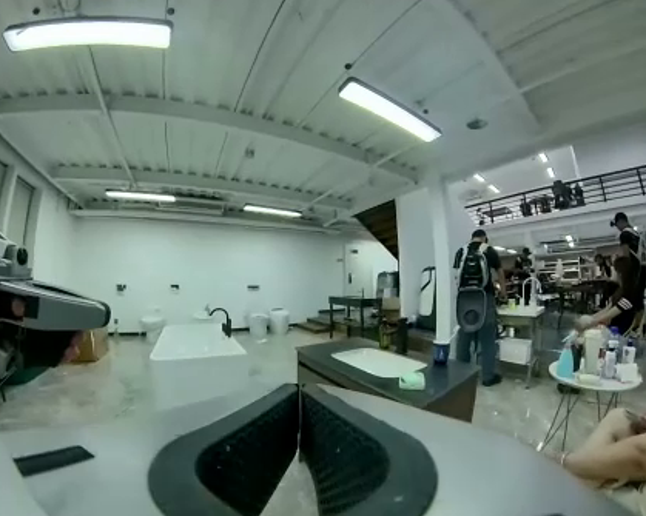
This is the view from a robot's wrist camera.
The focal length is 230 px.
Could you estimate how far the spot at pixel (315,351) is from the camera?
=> The distance from the camera to the spot at pixel (315,351) is 1.18 m.
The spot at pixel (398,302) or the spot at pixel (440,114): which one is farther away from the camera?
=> Between the spot at pixel (440,114) and the spot at pixel (398,302), the one that lies farther from the camera is the spot at pixel (398,302).
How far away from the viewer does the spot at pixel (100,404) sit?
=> The spot at pixel (100,404) appears at a camera distance of 1.34 m.
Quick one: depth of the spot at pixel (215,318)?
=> In this image, the depth of the spot at pixel (215,318) is roughly 4.68 m.
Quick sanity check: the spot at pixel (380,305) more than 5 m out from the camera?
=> no
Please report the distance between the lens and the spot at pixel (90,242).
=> Relative to the camera, the spot at pixel (90,242) sits at a depth of 3.49 m.
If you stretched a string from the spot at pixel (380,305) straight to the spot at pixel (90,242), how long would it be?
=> The spot at pixel (380,305) and the spot at pixel (90,242) are 5.94 m apart.
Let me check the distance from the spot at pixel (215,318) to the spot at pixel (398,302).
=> The spot at pixel (215,318) and the spot at pixel (398,302) sit about 3.82 m from each other.
